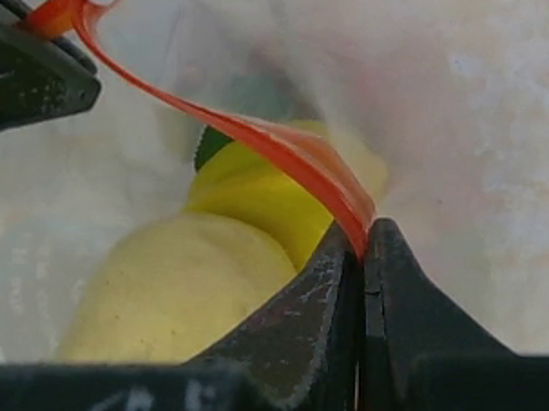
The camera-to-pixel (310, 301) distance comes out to 3.8 inches.
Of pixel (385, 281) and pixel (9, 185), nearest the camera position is pixel (385, 281).
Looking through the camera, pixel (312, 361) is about 3.0 inches away.
